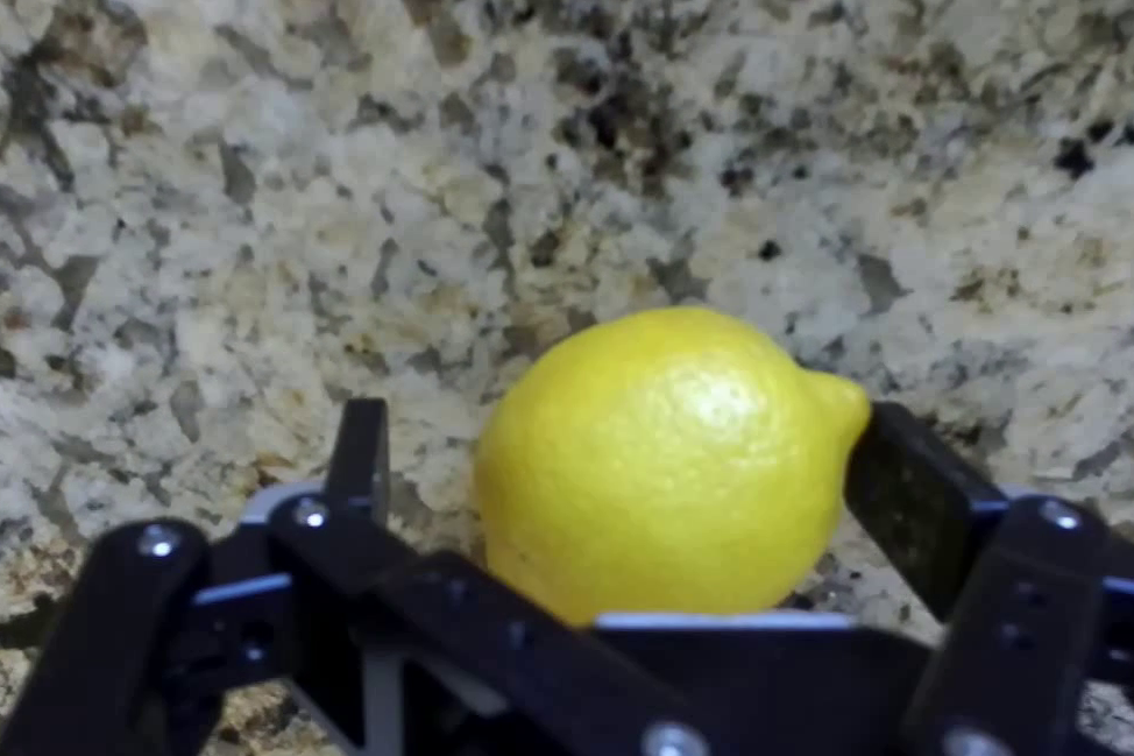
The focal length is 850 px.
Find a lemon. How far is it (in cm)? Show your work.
Pixel: (664, 446)
Edge pixels: (474, 476), (850, 449)
Span in pixels = √((850 − 474)² + (476 − 449)²) = 377 px
True span ≈ 6.2 cm
Depth = focal length × true span / span in pixels = 850 × 6.2 / 377 = 14.0 cm
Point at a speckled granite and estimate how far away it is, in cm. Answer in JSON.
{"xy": [157, 190], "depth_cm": 16.4}
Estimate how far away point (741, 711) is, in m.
0.083
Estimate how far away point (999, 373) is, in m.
0.179
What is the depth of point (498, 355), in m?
0.178
